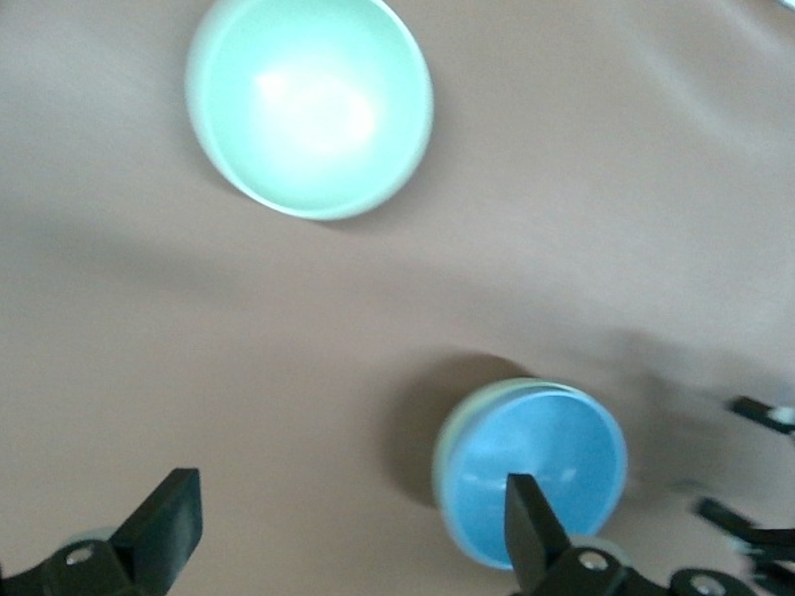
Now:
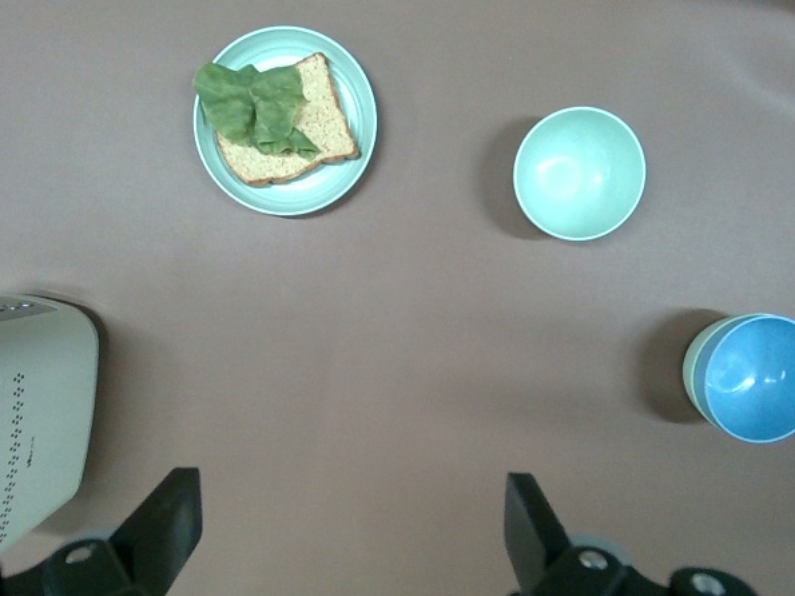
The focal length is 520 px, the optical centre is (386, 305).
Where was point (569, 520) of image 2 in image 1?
out of view
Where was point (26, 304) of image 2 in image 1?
out of view
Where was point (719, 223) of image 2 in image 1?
[541, 235]
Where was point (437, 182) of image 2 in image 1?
[93, 61]
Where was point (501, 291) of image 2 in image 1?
[185, 274]
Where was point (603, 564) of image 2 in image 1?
on the gripper
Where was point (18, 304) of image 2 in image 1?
out of view
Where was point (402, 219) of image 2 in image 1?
[20, 114]
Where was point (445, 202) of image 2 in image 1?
[104, 101]
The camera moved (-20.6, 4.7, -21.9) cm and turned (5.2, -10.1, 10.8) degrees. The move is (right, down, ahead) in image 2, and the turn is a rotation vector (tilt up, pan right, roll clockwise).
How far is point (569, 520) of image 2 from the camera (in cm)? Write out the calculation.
In image 1: out of view, so can't triangulate
Estimated depth ≈ 62.2 cm
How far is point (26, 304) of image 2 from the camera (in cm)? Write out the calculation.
In image 1: out of view, so can't triangulate
Estimated depth ≈ 55.6 cm
